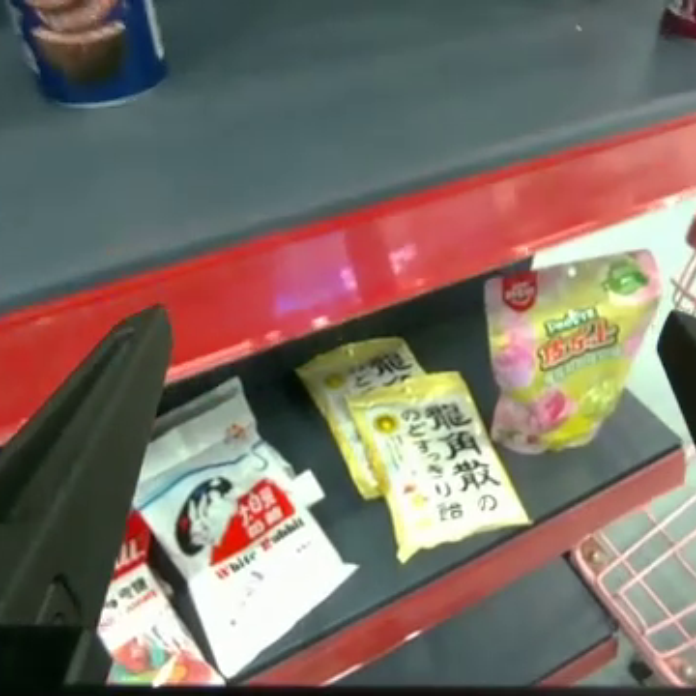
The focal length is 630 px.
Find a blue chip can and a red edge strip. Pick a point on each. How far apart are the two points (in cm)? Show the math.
Blue chip can: pixel (91, 39), depth ≈ 29.7 cm
Red edge strip: pixel (341, 654), depth ≈ 55.6 cm
Difference in the image plane ≈ 42.5 cm
Depth difference = 55.6 − 29.7 = 25.9 cm
Distance = √(difference in the image plane² + depth difference²) = √(42.5² + 25.9²) = 49.8 cm
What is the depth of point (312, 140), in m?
0.284
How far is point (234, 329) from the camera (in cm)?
24.1
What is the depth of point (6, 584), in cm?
7.0
